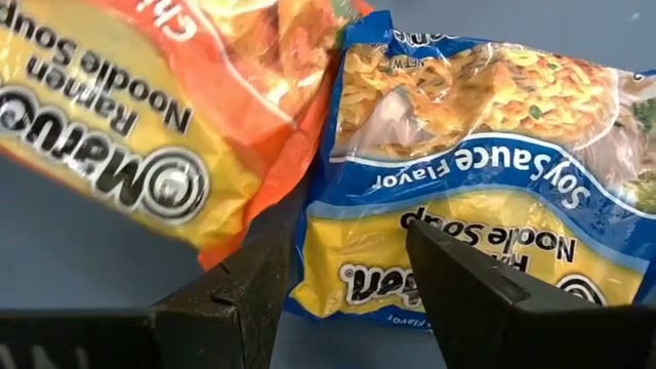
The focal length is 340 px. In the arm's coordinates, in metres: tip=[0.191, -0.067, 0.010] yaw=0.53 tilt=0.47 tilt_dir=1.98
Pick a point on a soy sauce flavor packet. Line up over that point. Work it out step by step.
Soy sauce flavor packet: at (482, 185)
Spot straight below the gripper: (357, 239)
Error right in the image ≈ 0.037 m
Error up in the image ≈ 0.016 m
Image right, in the arm's axes = (cos(yaw), sin(yaw)) = (cos(0.53), sin(0.53)) = (0.863, 0.506)
Image up, in the arm's axes = (-sin(yaw), cos(yaw)) = (-0.506, 0.863)
Move = error right × image right + error up × image up = 0.037 × (0.863, 0.506) + 0.016 × (-0.506, 0.863) = (0.024, 0.033) m
Goal = tip + move = (0.191, -0.067) + (0.024, 0.033) = (0.215, -0.034) m
Length of the move = √(0.024² + 0.033²) = 0.041 m
Already lined up (within 0.02 m)? 0.041 ≥ 0.02, so no
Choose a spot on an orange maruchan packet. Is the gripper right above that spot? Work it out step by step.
Orange maruchan packet: at (154, 122)
Spot straight below the gripper: (357, 239)
Error right in the image ≈ -0.063 m
Error up in the image ≈ 0.035 m
Image right, in the arm's axes = (cos(yaw), sin(yaw)) = (cos(0.53), sin(0.53)) = (0.863, 0.506)
Image up, in the arm's axes = (-sin(yaw), cos(yaw)) = (-0.506, 0.863)
Move = error right × image right + error up × image up = -0.063 × (0.863, 0.506) + 0.035 × (-0.506, 0.863) = (-0.072, -0.002) m
Goal = tip + move = (0.191, -0.067) + (-0.072, -0.002) = (0.119, -0.069) m
Length of the move = √((-0.072)² + (-0.002)²) = 0.072 m
Lined up (within 0.02 m)? 0.072 ≥ 0.02, so no
